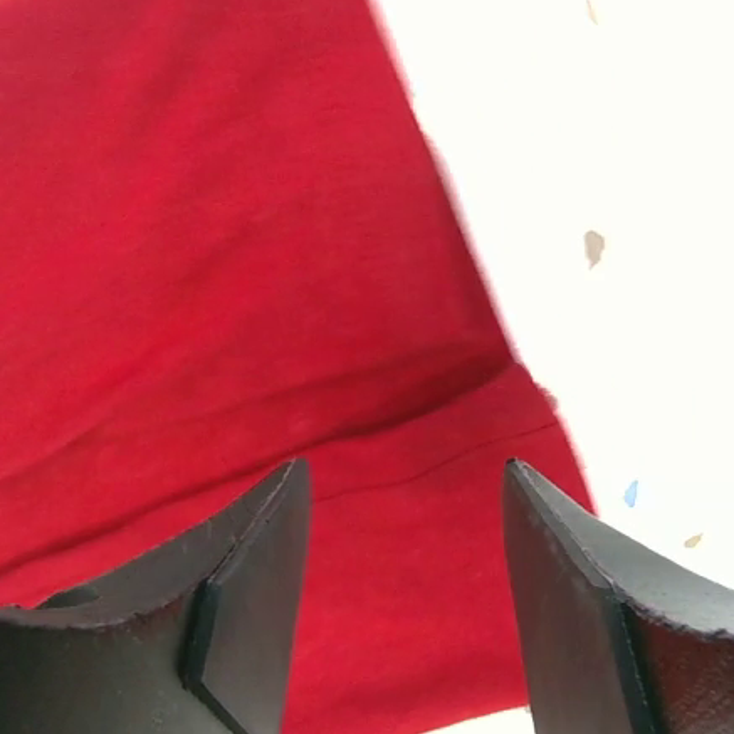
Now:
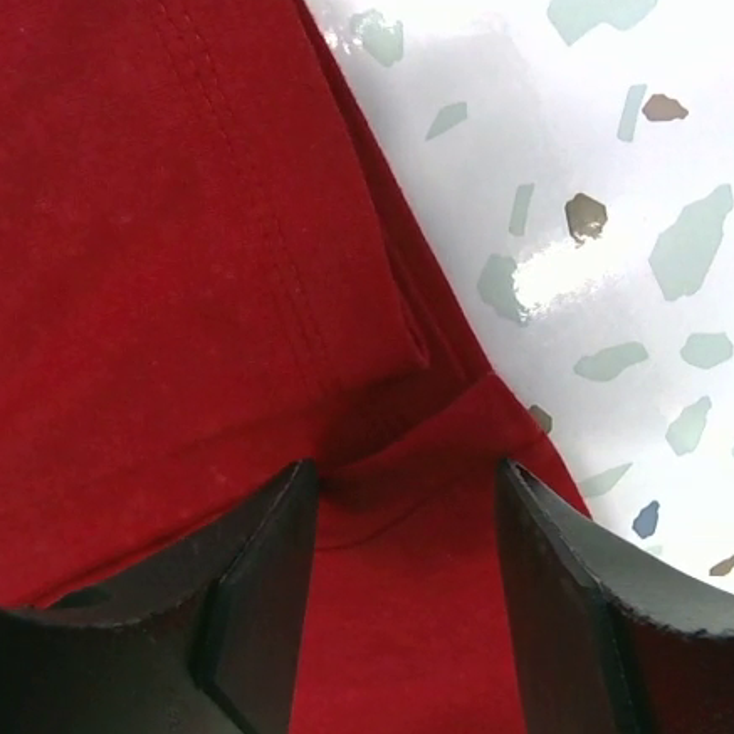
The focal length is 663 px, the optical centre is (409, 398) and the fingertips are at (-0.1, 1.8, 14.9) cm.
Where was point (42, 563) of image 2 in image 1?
[145, 485]
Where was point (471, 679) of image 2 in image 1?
[478, 619]
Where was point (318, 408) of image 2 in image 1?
[380, 372]
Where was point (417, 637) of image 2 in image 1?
[441, 574]
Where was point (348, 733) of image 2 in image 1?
[372, 662]
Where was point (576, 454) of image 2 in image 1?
[576, 428]
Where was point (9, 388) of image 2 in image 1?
[151, 340]
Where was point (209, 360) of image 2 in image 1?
[304, 327]
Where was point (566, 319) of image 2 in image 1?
[574, 319]
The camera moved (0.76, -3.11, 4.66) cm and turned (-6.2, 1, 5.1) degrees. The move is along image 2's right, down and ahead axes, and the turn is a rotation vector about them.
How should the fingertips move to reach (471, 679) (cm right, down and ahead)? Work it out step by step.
In image 1: (478, 619)
Lens distortion: small
Without the rotation = (478, 619) rotated by (6.2, -1, -5.1) degrees = (480, 535)
Shift in y = 535 - 679 = -144 px
Pixels from centre = 535 - 398 = 137 px
Depth = (focal length · move down - pixels from centre · move ahead) / shift = (663 · (-3.11) - 137 · 4.66) / (-144) = (-2061.93 - 638.42) / (-144) = -2700.35 / (-144) = 18.8 cm
Right of the camera = (x - centre x) · depth / focal length = (471 - 409) · 18.8 / 663 = 1.8 cm
Down from the camera = (y - centre y) · depth / focal length = (679 - 398) · 18.8 / 663 = 8.0 cm
From the fingertips = (right, down, depth) - fingertips = (1.8, 8.0, 18.8) - (-0.1, 1.8, 14.9) = (1.9, 6.2, 3.9) cm
Between the fingers? no
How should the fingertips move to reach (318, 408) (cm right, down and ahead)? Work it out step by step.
In image 1: (380, 372)
Lens distortion: small
Without the rotation = (380, 372) rotated by (6.2, -1, -5.1) degrees = (363, 303)
Shift in y = 303 - 408 = -105 px
Pixels from centre = 303 - 398 = -95 px
Depth = (focal length · move down - pixels from centre · move ahead) / shift = (663 · (-3.11) - (-95) · 4.66) / (-105) = (-2061.93 - (-442.7)) / (-105) = -1619.23 / (-105) = 15.4 cm
Right of the camera = (x - centre x) · depth / focal length = (318 - 409) · 15.4 / 663 = -2.1 cm
Down from the camera = (y - centre y) · depth / focal length = (408 - 398) · 15.4 / 663 = 0.2 cm
From the fingertips = (right, down, depth) - fingertips = (-2.1, 0.2, 15.4) - (-0.1, 1.8, 14.9) = (-2.0, -1.6, 0.5) cm
Between the fingers? maybe
